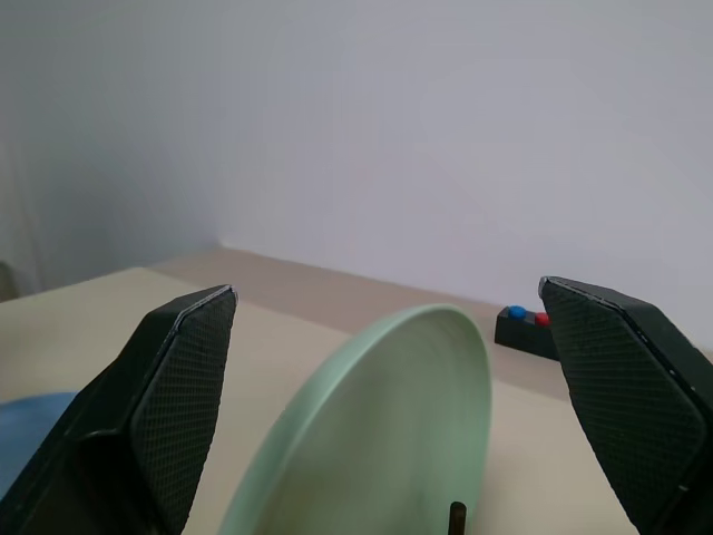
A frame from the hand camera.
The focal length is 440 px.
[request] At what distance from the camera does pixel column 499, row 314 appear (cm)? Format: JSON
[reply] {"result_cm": 52.7}
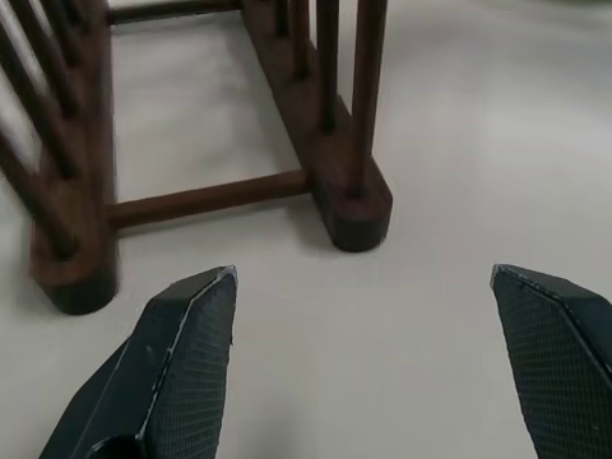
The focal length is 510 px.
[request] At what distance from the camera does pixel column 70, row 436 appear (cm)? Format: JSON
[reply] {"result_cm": 6.0}
